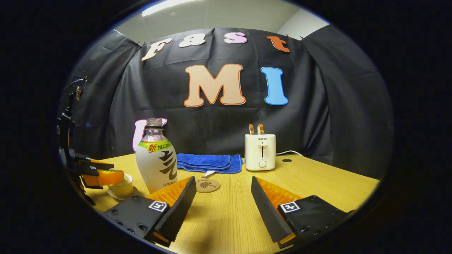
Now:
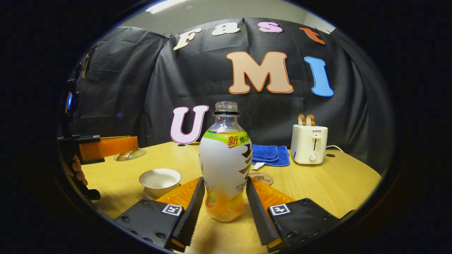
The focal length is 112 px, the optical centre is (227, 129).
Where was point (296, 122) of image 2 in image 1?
[248, 132]
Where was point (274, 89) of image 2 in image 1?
[226, 101]
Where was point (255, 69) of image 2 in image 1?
[209, 82]
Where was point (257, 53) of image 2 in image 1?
[214, 66]
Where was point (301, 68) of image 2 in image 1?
[256, 79]
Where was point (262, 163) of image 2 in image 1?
[213, 171]
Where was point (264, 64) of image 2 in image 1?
[219, 77]
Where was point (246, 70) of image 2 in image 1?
[201, 84]
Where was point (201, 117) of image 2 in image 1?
hidden
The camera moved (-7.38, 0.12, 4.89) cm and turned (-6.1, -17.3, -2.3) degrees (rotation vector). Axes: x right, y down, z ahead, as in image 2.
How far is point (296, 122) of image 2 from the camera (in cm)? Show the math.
Match in image 1: (248, 132)
Lens distortion: too large to triangulate
Estimated depth ≈ 60.8 cm
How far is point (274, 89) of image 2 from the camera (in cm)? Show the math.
Match in image 1: (226, 101)
Lens distortion: too large to triangulate
Estimated depth ≈ 58.8 cm
